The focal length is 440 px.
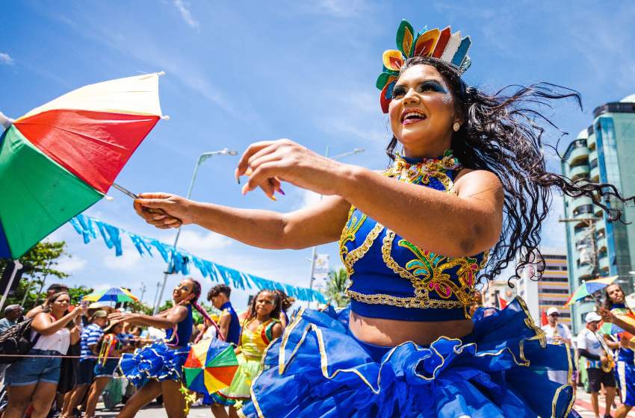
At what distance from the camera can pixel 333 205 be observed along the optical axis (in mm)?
2062

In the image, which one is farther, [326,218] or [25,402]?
[25,402]

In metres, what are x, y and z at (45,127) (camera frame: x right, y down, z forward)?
(-1.28, -0.39, 2.10)

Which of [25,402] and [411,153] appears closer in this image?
[411,153]

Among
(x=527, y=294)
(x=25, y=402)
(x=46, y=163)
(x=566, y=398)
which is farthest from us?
(x=527, y=294)

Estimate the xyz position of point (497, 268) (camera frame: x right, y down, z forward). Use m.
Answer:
(0.93, 0.31, 2.30)

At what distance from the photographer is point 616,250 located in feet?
115

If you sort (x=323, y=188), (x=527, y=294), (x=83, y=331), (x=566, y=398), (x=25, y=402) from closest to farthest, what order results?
(x=323, y=188) → (x=566, y=398) → (x=25, y=402) → (x=83, y=331) → (x=527, y=294)

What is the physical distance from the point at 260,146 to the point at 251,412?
37.5 inches

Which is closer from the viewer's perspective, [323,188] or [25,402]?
[323,188]

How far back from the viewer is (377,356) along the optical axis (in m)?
1.63

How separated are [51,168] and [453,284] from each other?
181cm

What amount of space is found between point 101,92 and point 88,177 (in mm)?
558

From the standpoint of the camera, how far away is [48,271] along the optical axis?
79.3 ft

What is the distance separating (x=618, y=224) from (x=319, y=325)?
42654mm

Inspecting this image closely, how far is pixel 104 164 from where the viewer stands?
82.7 inches

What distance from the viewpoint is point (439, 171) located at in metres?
1.94

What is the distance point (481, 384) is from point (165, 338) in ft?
18.6

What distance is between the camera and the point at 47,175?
6.66 feet

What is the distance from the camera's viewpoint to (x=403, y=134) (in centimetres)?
198

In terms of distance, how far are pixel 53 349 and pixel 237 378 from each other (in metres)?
2.42

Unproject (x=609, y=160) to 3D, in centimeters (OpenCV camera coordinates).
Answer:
(2487, -417, 3794)

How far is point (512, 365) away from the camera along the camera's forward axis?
146cm
